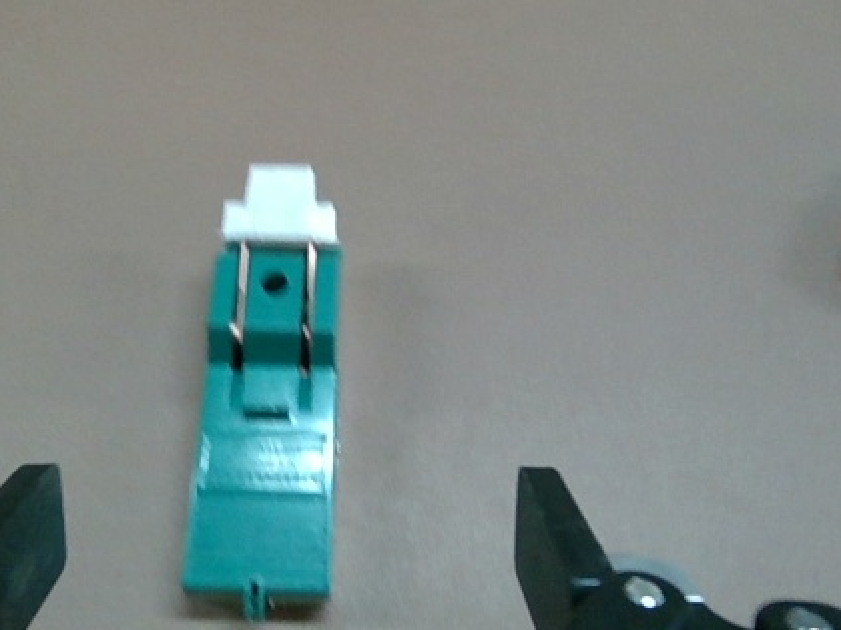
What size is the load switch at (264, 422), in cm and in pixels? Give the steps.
Physical span ≈ 14.2 cm
Endpoints: (255, 619), (276, 167)
Apparent span = √((276 − 255)² + (619 − 167)²) = 452 px
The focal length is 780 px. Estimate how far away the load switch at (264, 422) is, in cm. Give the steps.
Distance from the camera = focal length × physical span ÷ apparent span = 780 × 14.2 ÷ 452 = 24.5 cm
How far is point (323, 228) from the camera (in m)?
0.259
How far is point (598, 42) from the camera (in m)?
0.382
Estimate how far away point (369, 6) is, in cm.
38.9
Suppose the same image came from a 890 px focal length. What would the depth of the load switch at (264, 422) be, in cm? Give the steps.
Distance from the camera = focal length × physical span ÷ apparent span = 890 × 14.2 ÷ 452 = 28.0 cm
